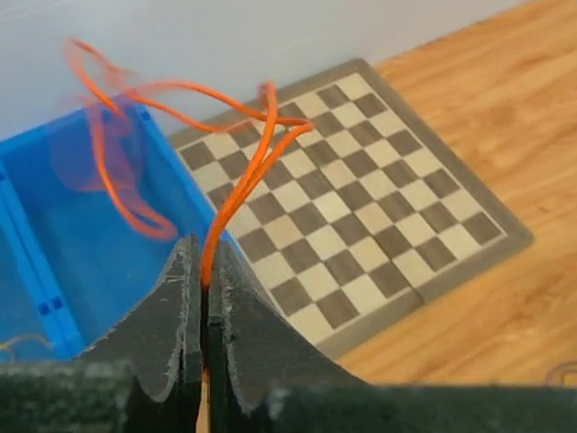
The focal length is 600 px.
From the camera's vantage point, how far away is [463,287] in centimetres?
62.2

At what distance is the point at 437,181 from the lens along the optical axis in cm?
65.6

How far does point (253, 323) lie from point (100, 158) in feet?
1.718

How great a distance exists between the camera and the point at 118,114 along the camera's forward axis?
0.553m

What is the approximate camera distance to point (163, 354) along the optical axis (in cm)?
8.0

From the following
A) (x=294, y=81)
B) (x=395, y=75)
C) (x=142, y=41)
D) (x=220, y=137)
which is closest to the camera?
(x=142, y=41)

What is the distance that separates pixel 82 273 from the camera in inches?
22.56

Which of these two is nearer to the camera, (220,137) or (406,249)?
(406,249)

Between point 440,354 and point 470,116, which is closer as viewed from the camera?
point 440,354

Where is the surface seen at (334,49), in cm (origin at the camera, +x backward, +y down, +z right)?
(-69.8, -19.4, 5.1)

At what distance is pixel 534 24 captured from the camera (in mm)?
842

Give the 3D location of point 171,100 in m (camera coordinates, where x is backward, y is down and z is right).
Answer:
(-0.609, -0.120, -0.122)

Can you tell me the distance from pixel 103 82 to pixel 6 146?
0.347ft

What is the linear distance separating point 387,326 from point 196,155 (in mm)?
260

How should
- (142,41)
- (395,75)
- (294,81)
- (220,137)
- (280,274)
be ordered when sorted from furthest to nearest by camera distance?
1. (395,75)
2. (294,81)
3. (220,137)
4. (280,274)
5. (142,41)

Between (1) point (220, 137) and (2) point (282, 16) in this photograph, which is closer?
(2) point (282, 16)

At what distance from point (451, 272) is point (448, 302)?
32 millimetres

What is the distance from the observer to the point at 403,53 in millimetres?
787

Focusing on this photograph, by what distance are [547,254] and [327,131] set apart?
0.843 ft

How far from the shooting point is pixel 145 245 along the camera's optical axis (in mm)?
597

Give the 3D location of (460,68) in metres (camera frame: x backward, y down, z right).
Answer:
(-0.783, -0.187, 0.215)

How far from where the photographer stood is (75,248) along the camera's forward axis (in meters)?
0.586

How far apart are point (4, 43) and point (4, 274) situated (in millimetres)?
235
